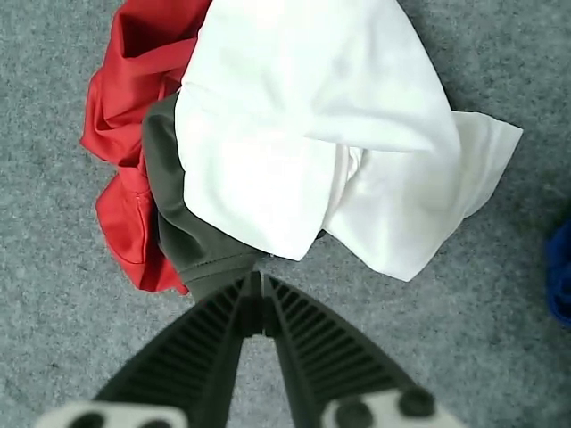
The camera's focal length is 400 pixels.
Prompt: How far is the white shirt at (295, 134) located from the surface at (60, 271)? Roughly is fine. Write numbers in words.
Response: twenty-four centimetres

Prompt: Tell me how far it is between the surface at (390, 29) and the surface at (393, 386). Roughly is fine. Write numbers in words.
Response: seventeen centimetres

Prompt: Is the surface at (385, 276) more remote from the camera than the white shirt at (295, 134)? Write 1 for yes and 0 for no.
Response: 1

